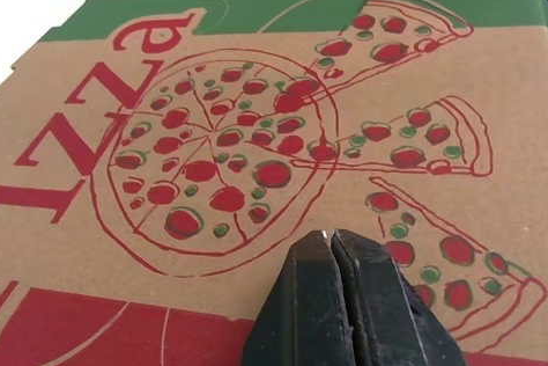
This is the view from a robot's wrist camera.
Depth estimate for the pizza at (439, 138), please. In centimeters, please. 12.3
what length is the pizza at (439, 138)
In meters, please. 0.035
